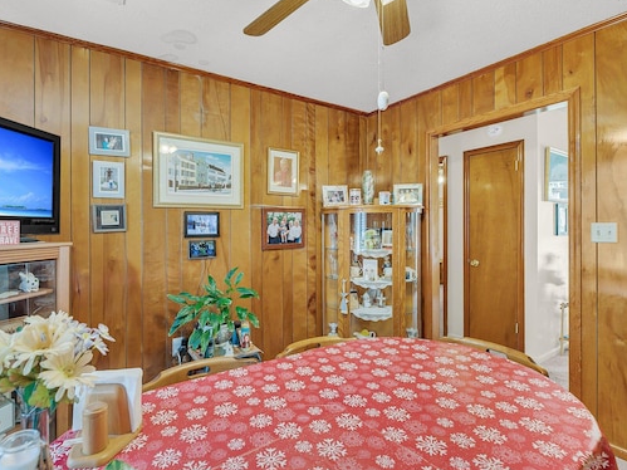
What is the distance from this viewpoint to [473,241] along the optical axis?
3.76 m

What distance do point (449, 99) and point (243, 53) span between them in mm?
1689

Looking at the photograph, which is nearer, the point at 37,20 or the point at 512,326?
the point at 37,20

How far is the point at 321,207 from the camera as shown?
316 cm

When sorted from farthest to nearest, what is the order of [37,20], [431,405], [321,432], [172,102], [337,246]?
[337,246]
[172,102]
[37,20]
[431,405]
[321,432]

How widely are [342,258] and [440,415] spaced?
190 centimetres

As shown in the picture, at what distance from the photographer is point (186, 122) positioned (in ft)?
7.78

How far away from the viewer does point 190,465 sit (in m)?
0.81

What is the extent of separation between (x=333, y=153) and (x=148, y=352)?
7.55ft

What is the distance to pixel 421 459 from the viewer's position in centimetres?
88

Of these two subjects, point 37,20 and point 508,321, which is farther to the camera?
point 508,321

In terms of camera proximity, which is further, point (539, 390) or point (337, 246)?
point (337, 246)

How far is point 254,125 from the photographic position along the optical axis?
8.88ft

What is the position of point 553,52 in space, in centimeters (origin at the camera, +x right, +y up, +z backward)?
(151, 116, -223)

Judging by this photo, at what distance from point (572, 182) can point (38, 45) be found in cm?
332

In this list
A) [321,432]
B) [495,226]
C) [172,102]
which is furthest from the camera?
[495,226]

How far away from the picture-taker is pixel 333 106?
3186mm

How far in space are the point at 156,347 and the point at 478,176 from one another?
3474 mm

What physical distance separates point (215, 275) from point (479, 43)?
2374 millimetres

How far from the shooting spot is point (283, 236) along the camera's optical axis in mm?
2889

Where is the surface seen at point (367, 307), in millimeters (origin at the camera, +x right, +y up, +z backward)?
(456, -627, -2973)

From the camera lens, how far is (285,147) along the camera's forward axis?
2.92 m

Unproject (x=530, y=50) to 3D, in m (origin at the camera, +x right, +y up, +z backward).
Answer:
(1.41, 1.21, -2.29)
